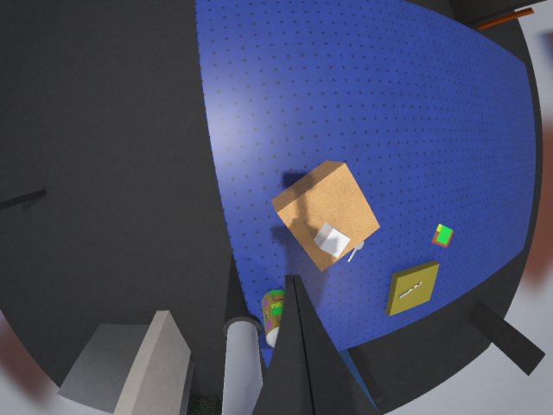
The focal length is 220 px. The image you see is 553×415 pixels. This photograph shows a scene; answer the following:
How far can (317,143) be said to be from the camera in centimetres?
39.9

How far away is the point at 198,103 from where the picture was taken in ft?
3.686

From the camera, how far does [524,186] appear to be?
54.0 cm

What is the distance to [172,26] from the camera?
962 millimetres

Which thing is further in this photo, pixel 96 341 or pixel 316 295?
pixel 96 341

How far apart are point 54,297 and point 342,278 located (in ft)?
8.305

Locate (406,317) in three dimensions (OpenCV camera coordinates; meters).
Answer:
(0.407, 0.345, 0.559)

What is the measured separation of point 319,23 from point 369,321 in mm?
735

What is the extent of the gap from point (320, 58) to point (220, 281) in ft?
4.536

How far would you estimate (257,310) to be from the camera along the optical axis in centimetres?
47.3

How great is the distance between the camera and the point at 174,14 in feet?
3.073

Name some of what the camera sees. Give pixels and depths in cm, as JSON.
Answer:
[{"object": "key", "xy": [357, 248], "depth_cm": 46.1}, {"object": "card", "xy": [442, 235], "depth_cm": 49.9}, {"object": "box", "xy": [323, 205], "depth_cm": 33.6}, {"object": "block", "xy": [331, 239], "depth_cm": 31.5}, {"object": "can", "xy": [272, 314], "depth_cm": 38.6}]

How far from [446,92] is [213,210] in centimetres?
123.6

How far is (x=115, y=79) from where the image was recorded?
993 mm

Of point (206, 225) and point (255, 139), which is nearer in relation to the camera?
point (255, 139)

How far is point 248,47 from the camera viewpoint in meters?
0.338

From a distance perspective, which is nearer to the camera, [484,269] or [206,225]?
[484,269]

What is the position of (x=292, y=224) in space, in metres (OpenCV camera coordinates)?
(0.024, 0.025, 0.337)
